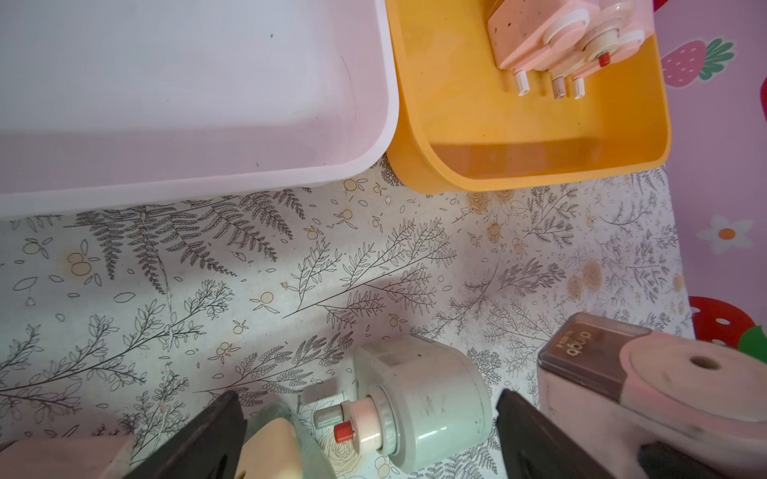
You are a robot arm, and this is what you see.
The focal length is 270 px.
Question: After swapping the green sharpener near x=418, y=398 with the pink sharpener near x=684, y=381, is the pink sharpener near x=684, y=381 on the left or right side of the green sharpener near x=418, y=398, as seen by the camera?
Answer: left

Question: Moving a pointer rightward across the image, is the green sharpener near x=418, y=398 reached after the pink sharpener near x=684, y=381?
Answer: no

